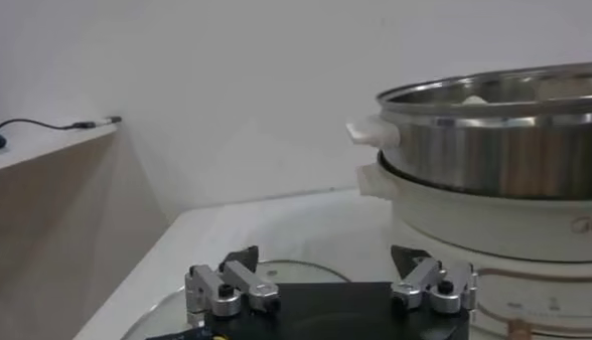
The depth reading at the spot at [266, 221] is 24.4 inches.
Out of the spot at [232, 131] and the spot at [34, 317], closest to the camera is the spot at [232, 131].
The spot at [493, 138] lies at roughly 9.4 inches from the camera.
